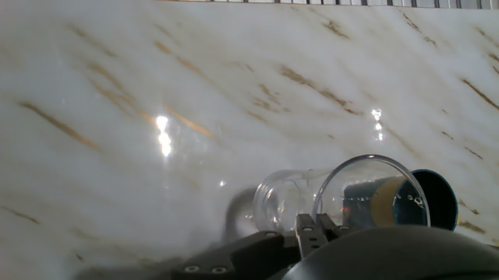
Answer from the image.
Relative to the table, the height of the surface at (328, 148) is 0.0 centimetres.
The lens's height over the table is 41.3 centimetres.
